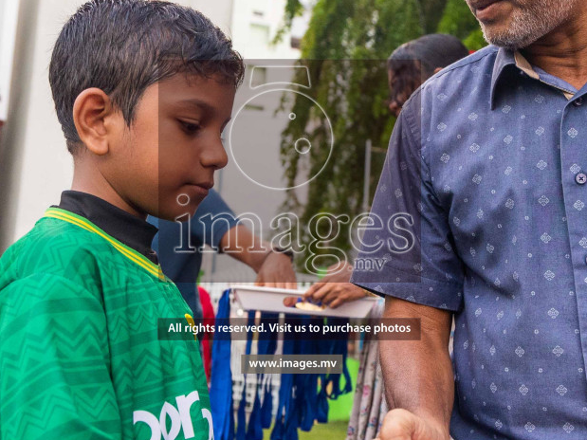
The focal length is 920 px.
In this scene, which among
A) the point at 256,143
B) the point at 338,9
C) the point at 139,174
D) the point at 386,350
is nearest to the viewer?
the point at 139,174

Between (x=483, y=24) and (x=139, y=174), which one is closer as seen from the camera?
(x=139, y=174)

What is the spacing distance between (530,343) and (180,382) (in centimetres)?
57

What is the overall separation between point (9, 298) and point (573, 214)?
0.89m

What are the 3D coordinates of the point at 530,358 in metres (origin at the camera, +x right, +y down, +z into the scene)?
(0.39, 0.23, 1.51)

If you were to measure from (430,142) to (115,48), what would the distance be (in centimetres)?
62

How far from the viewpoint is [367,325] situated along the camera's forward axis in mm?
2842

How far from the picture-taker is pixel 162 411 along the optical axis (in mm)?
1376

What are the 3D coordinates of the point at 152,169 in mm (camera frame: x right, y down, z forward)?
(-224, -80, 1450)

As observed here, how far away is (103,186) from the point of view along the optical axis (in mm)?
1467

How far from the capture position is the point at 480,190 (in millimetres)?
1610

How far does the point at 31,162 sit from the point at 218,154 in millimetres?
13217

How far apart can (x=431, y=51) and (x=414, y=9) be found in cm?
621

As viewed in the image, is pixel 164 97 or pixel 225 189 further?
pixel 225 189

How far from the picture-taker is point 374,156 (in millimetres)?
6442

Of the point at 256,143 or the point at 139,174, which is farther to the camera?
the point at 256,143

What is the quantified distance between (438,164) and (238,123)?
5.98 feet

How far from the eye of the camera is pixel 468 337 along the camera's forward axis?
5.36 feet

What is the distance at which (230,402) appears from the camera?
3228 mm

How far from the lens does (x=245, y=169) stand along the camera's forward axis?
350 centimetres

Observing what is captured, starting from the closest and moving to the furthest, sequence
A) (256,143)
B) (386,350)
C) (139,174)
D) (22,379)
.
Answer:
(22,379) → (139,174) → (386,350) → (256,143)

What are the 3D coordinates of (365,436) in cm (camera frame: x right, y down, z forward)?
(22, 66, 282)

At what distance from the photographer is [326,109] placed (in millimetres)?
5045
